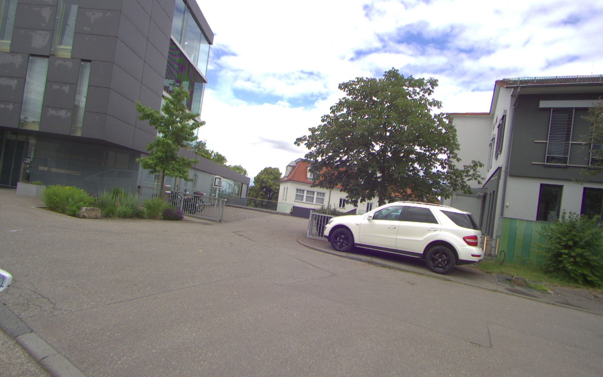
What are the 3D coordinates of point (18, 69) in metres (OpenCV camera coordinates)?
(-12.49, -5.37, 13.61)

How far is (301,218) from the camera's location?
28.7m

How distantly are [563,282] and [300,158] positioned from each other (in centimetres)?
3411

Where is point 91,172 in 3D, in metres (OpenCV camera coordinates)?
(-11.27, -1.24, 16.56)

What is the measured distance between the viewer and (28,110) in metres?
13.7

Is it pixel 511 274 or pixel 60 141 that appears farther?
pixel 60 141

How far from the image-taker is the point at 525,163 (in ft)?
46.1

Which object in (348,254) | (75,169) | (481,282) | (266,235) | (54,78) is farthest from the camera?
(75,169)

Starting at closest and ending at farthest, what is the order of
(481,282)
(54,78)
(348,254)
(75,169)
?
(481,282) < (348,254) < (54,78) < (75,169)

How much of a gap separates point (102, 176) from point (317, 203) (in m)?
27.2

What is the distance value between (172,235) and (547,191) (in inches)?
697

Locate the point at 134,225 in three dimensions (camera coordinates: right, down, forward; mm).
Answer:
(-5262, 845, 9682)

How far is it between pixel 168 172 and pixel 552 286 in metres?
13.1

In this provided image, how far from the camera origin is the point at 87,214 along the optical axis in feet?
31.7

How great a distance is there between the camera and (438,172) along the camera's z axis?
39.5 ft

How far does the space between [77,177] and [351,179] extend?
14567mm

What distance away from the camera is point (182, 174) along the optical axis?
13.6 metres

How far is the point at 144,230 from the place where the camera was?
8.89 meters

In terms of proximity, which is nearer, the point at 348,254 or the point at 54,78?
the point at 348,254

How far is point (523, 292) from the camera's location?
758 centimetres

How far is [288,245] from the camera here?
395 inches

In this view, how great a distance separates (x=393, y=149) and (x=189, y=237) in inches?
330

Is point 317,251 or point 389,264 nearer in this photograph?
point 389,264
